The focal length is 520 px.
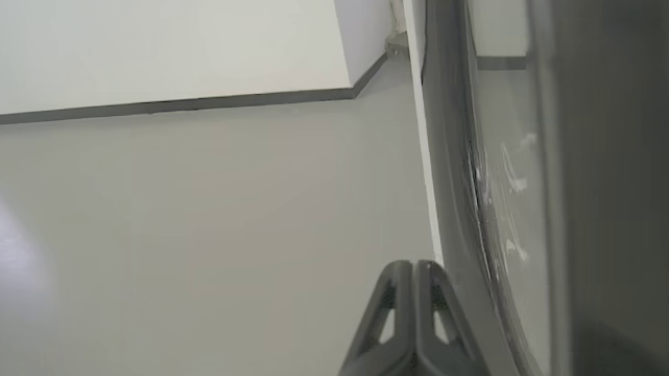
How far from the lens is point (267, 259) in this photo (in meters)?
1.100

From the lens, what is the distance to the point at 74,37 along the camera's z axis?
80.31 inches

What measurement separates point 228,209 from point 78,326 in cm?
43.5

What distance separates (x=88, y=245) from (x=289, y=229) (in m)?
0.507

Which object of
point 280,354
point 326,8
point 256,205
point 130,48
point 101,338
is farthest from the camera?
point 130,48

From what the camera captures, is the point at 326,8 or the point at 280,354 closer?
the point at 280,354

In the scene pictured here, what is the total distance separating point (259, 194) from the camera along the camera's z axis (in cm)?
137.4

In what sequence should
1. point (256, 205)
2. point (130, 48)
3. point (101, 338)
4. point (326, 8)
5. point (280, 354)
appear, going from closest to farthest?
point (280, 354)
point (101, 338)
point (256, 205)
point (326, 8)
point (130, 48)

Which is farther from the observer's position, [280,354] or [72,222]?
[72,222]

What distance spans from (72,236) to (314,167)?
0.633m

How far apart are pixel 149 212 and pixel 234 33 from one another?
74.5 cm

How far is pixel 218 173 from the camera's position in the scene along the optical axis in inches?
60.92

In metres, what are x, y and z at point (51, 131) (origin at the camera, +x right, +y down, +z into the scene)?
(-1.144, -0.223, 2.239)

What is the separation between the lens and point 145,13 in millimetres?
1858

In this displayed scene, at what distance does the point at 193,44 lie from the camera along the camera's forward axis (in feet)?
6.182

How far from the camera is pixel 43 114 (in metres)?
2.278

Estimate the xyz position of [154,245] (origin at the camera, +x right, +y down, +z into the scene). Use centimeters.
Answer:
(-41.9, 13.8, 124.5)

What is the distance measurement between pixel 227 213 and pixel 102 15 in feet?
3.431

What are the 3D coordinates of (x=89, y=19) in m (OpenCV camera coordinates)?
(-0.867, -0.593, 1.978)

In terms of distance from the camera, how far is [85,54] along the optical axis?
2052 mm

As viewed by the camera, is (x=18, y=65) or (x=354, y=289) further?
(x=18, y=65)

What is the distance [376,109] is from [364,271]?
3.077 feet

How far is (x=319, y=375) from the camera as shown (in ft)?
2.506
